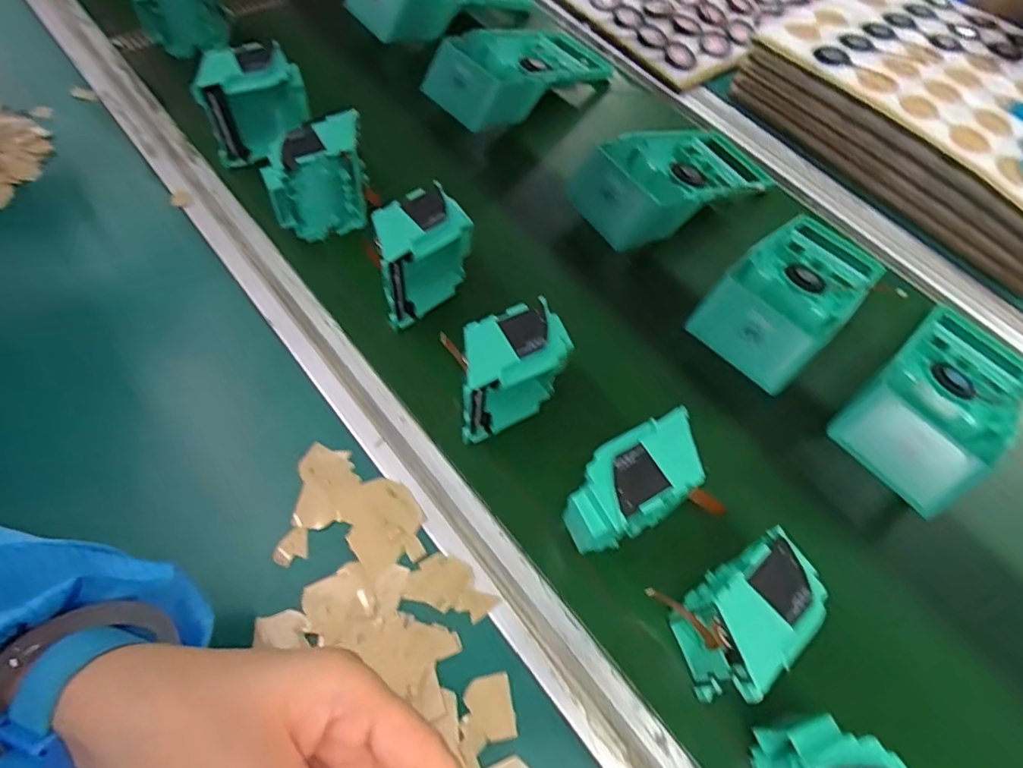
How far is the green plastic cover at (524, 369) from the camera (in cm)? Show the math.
Endpoints: (541, 296), (465, 442)
Physical size ~ 10.5 cm
Size in the image = sqrt((541 - 465)**2 + (442 - 296)**2) = 165 px
Focal length ~ 580 px
Distance from the camera = focal length * physical size / size in the image = 580 * 10.5 / 165 = 36.9 cm
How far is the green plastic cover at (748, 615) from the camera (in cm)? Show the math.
Endpoints: (691, 677), (818, 573)
Physical size ~ 8.5 cm
Size in the image = sqrt((818 - 691)**2 + (677 - 573)**2) = 164 px
Distance from the camera = focal length * physical size / size in the image = 580 * 8.5 / 164 = 30.1 cm
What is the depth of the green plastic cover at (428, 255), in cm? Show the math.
Endpoints: (412, 190), (412, 325)
Physical size ~ 9.5 cm
Size in the image = 325 - 190 = 135 px
Distance from the camera = focal length * physical size / size in the image = 580 * 9.5 / 135 = 40.8 cm
